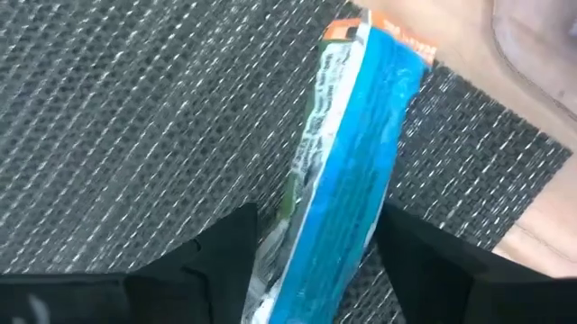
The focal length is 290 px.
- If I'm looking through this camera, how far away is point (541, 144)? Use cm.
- 10.4 centimetres.
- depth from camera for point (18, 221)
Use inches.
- 4.9 inches.
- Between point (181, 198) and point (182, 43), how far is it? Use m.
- 0.063 metres.
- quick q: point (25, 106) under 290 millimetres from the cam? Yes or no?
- Yes.
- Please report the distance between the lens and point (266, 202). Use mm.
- 114 millimetres.
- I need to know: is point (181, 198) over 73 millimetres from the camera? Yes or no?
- Yes.
